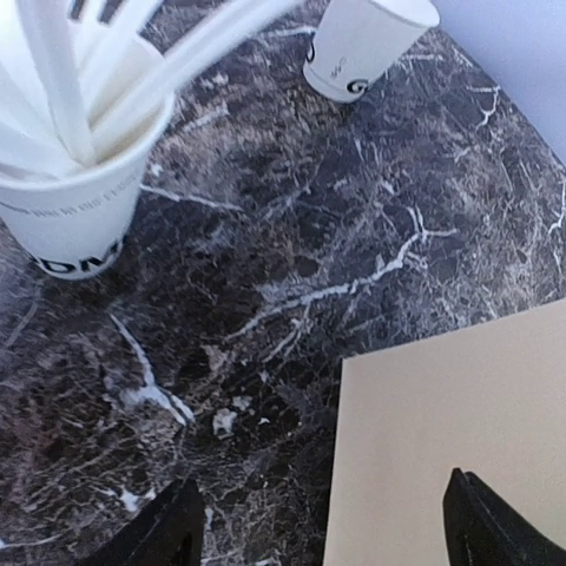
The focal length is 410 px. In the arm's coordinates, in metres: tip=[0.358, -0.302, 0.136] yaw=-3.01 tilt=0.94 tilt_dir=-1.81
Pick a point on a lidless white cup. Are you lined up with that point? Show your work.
Lidless white cup: pixel (363, 35)
Going straight down, the gripper lands at: (222, 477)
Error right in the image ≈ 0.060 m
Error up in the image ≈ 0.298 m
Image right, in the arm's axes = (cos(yaw), sin(yaw)) = (cos(-3.01), sin(-3.01)) = (-0.991, -0.131)
Image up, in the arm's axes = (-sin(yaw), cos(yaw)) = (0.131, -0.991)
Move = error right * image right + error up * image up = 0.060 * (-0.991, -0.131) + 0.298 * (0.131, -0.991) = (-0.020, -0.303) m
Goal = tip + move = (0.358, -0.302) + (-0.020, -0.303) = (0.338, -0.605) m
Length of the move = sqrt((-0.020)^2 + (-0.303)^2) = 0.304 m
Lined up (within 0.02 m)? 0.304 >= 0.02, so no
